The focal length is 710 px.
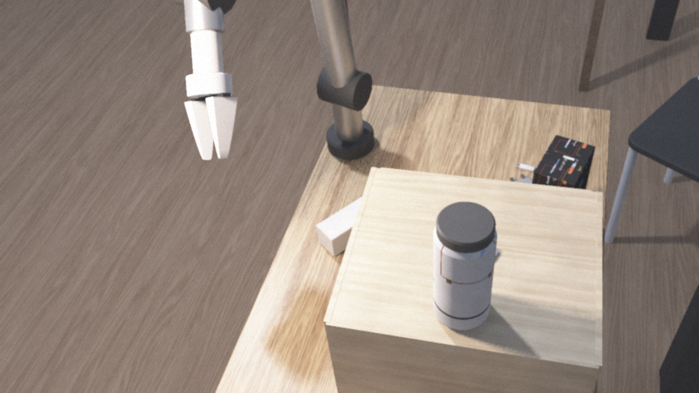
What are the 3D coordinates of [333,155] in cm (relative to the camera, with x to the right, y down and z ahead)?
(-3.2, -8.2, 141.3)

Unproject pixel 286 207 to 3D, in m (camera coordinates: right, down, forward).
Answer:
(-0.234, 0.042, 2.629)

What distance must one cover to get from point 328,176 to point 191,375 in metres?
1.086

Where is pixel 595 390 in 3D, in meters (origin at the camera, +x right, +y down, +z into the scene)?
(0.358, 0.282, 1.027)

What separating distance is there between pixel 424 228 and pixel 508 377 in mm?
205

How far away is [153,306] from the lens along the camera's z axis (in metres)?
2.366

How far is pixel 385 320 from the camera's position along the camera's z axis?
795mm

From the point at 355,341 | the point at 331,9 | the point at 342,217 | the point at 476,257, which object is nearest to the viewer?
the point at 476,257

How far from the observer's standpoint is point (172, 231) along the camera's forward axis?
2593 millimetres

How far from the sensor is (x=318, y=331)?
113.6 cm

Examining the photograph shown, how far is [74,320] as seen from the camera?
7.730 ft

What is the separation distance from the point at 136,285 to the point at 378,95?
4.299 feet

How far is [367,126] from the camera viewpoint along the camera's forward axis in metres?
1.418

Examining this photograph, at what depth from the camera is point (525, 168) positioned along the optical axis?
52.81 inches

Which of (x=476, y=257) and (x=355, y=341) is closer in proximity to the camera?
(x=476, y=257)

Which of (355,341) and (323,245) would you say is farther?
(323,245)

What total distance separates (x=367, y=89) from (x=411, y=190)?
44.5 cm

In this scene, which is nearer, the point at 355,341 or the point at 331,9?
the point at 355,341

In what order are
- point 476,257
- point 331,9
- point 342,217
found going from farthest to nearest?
point 342,217 > point 331,9 > point 476,257

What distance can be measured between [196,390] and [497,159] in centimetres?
125.9

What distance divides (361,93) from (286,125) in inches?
65.93

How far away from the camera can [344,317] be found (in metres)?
0.802

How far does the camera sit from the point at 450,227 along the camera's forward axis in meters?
0.685
